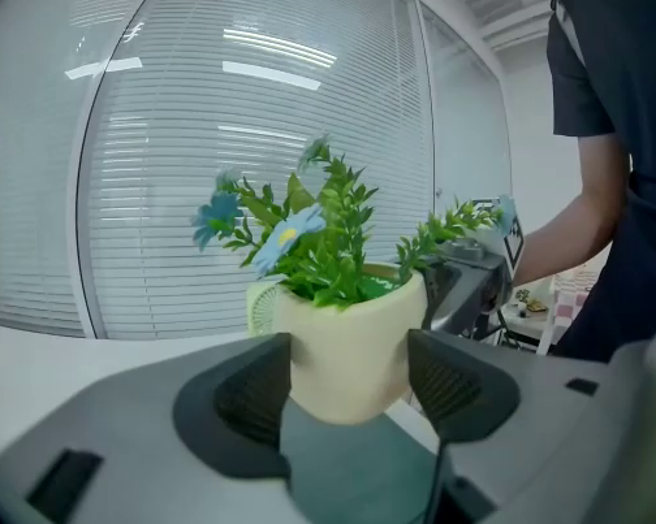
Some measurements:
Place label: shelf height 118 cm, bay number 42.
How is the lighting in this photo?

Bright and even, with ceiling lights reflected in the glass

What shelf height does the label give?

118 cm

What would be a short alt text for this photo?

Gripper holding a potted plant with blue flowers

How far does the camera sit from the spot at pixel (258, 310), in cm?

36.3 centimetres

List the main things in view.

Potted plant, gripper jaws, window blinds, a person

